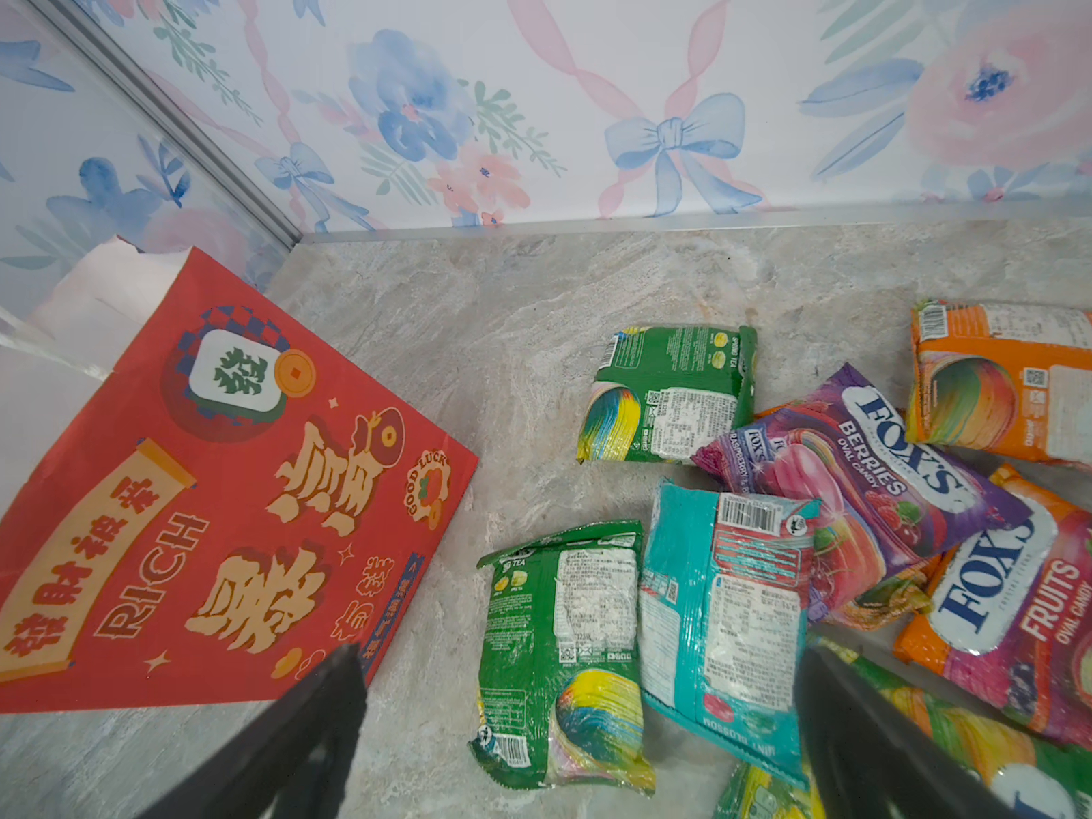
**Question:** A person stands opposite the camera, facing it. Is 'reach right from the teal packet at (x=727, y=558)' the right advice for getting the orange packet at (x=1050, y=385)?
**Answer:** No.

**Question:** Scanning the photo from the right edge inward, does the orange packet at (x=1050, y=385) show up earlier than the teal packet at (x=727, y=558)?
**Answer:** Yes.

